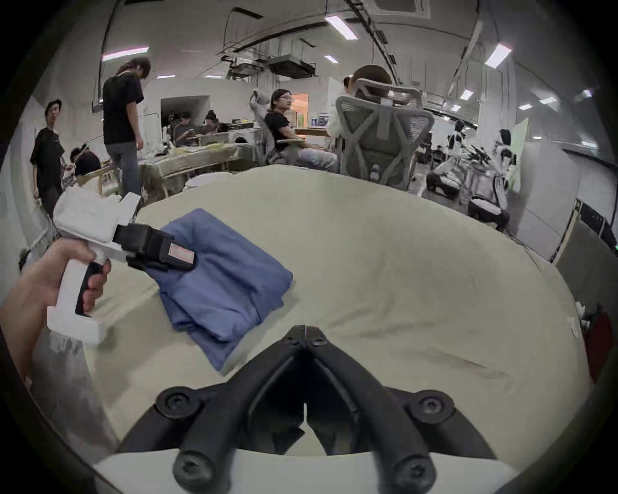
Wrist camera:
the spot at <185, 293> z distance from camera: 0.203 meters
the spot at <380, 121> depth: 0.697 meters
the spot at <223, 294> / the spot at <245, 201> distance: 0.438 meters
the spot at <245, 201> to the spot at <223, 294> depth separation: 0.365 meters
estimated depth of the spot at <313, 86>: 4.927 meters
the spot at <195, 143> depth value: 2.477 meters
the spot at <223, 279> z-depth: 0.236 meters
